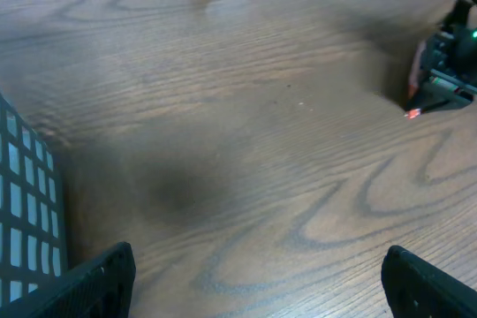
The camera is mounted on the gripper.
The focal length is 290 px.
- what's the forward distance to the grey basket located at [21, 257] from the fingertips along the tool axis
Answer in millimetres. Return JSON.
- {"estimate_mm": 78}
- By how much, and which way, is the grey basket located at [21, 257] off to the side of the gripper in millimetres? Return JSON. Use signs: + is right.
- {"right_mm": -167}
